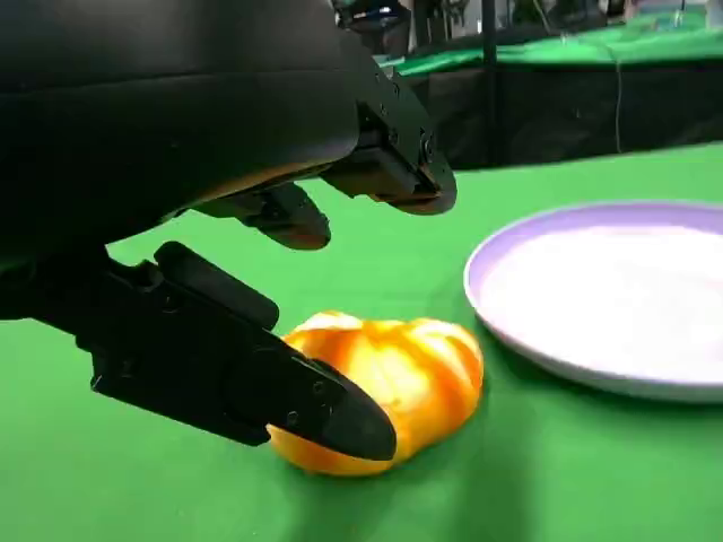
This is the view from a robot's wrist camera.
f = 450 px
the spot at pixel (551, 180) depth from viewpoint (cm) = 48.7
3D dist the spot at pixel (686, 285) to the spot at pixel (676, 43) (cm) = 77.0
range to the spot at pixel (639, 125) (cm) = 85.6
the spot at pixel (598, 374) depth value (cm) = 18.0
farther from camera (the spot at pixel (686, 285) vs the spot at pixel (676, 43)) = spot at pixel (676, 43)
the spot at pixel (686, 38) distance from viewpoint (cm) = 78.4
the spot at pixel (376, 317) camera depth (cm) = 29.6
